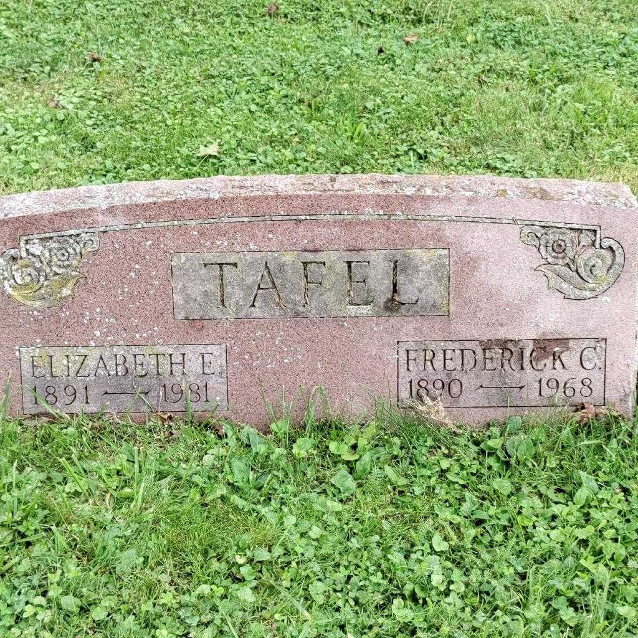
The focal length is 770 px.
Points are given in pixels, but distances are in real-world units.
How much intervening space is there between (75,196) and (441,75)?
336cm

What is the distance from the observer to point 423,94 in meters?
5.50

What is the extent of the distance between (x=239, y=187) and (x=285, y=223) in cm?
26

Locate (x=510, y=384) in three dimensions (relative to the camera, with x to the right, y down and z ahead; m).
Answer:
(0.87, 0.30, 3.51)

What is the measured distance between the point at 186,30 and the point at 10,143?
6.20 ft

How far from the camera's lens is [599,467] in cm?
324

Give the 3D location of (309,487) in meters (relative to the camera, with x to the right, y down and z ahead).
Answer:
(-0.04, 0.69, 3.16)

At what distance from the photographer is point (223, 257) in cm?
337

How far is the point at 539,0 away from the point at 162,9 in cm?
323

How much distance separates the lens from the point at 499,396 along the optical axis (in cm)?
353

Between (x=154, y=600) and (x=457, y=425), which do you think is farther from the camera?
(x=457, y=425)

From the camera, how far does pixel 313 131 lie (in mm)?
5172

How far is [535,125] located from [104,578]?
4.03 meters

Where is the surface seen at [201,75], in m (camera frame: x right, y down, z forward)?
(-0.88, -1.82, 5.76)

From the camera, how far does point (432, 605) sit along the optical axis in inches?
104

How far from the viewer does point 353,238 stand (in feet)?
11.0

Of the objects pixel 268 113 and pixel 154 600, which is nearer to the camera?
pixel 154 600

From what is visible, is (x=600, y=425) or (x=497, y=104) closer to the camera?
(x=600, y=425)

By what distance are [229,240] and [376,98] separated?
100 inches

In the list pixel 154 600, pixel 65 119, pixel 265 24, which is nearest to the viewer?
pixel 154 600

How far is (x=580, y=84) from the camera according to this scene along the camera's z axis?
18.3 ft

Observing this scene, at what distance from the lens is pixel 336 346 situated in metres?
3.46

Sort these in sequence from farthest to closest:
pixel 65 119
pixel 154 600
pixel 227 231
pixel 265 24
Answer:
pixel 265 24, pixel 65 119, pixel 227 231, pixel 154 600
